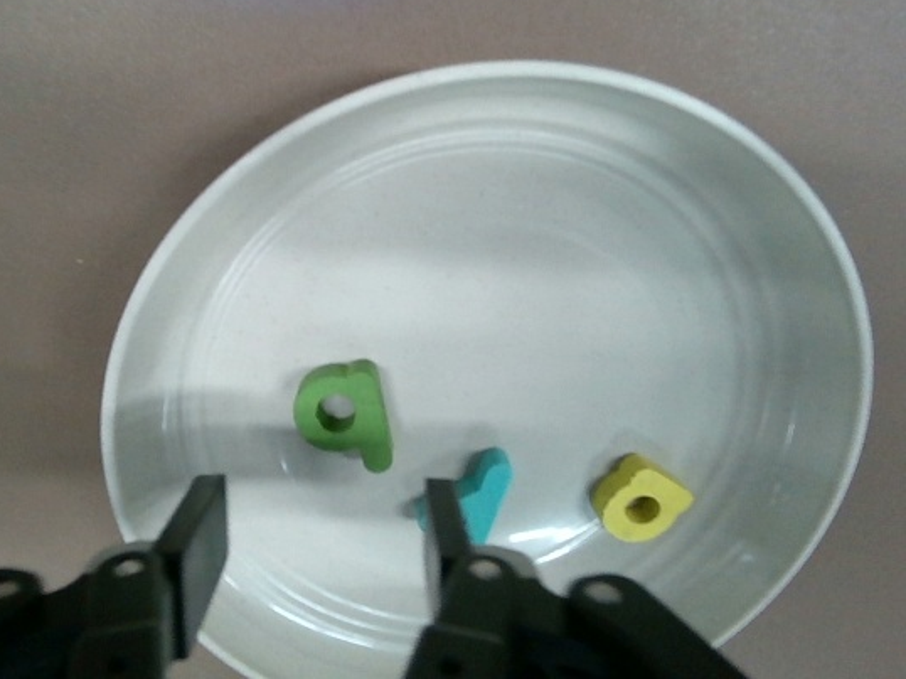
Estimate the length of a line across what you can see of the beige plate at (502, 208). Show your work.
Actual size ≈ 19.2 cm
Edges: (102, 404), (869, 328)
Apparent size = √((869 - 102)² + (404 - 328)²) = 771 px
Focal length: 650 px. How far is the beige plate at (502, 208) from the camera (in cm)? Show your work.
Depth = focal length · actual size / apparent size = 650 · 19.2 / 771 = 16.2 cm
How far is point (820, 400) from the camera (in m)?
0.177
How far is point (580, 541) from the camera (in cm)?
20.6
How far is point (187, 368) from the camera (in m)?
0.174
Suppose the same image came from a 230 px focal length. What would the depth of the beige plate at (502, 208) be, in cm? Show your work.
Depth = focal length · actual size / apparent size = 230 · 19.2 / 771 = 5.7 cm
